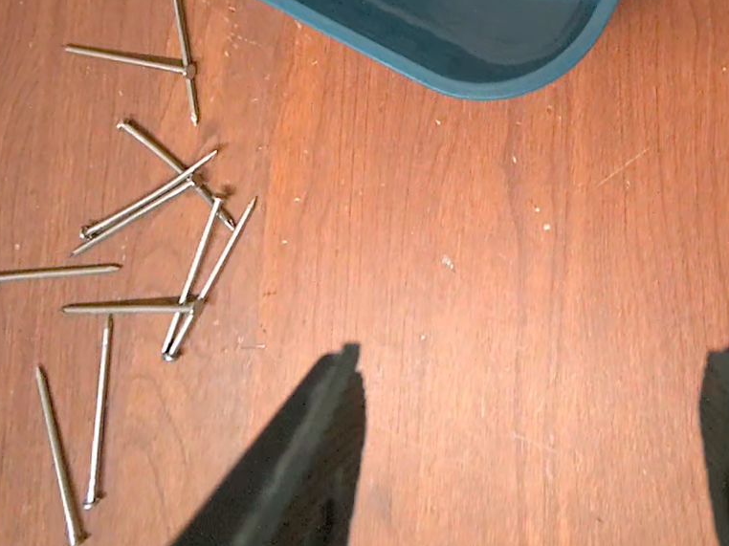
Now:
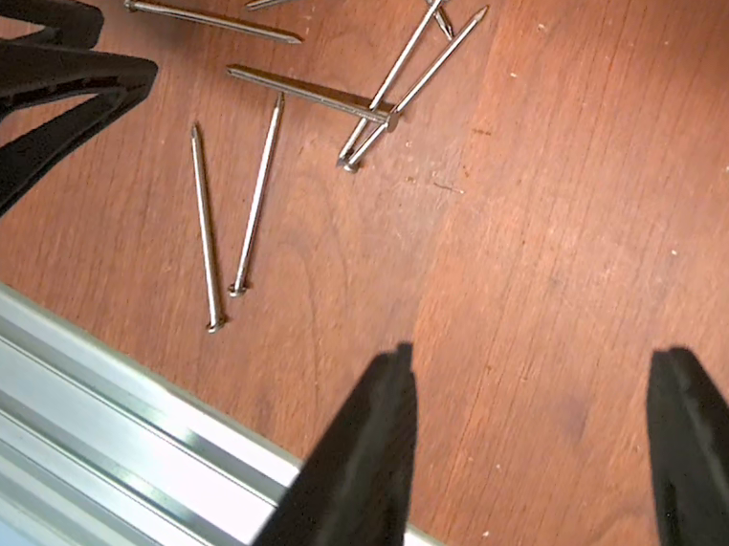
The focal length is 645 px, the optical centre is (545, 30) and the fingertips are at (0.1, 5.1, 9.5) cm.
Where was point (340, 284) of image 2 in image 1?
[179, 462]
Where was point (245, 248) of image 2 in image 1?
[94, 461]
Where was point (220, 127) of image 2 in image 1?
[61, 362]
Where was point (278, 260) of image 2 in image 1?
[125, 461]
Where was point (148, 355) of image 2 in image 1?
out of view
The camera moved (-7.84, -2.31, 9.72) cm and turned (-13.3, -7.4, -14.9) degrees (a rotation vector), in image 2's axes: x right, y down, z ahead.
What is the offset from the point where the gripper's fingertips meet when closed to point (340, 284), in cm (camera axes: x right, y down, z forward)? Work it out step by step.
Match in image 1: (179, 462)
Lens distortion: small, but non-square pixels can throw off triangulation
Depth by eye: about 23.5 cm
Right of the camera: about -7.5 cm
Down from the camera: about 8.7 cm
Offset = (right, down, depth) - fingertips = (-7.5, 8.7, 23.5) - (0.1, 5.1, 9.5) = (-7.6, 3.6, 14.0) cm
Between the fingers? no
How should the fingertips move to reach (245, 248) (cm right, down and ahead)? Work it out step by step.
Match in image 1: (94, 461)
Lens distortion: small, but non-square pixels can throw off triangulation
Depth by eye: about 24.0 cm
Right of the camera: about -11.2 cm
Down from the camera: about 7.6 cm
Offset = (right, down, depth) - fingertips = (-11.2, 7.6, 24.0) - (0.1, 5.1, 9.5) = (-11.3, 2.5, 14.5) cm
Between the fingers? no
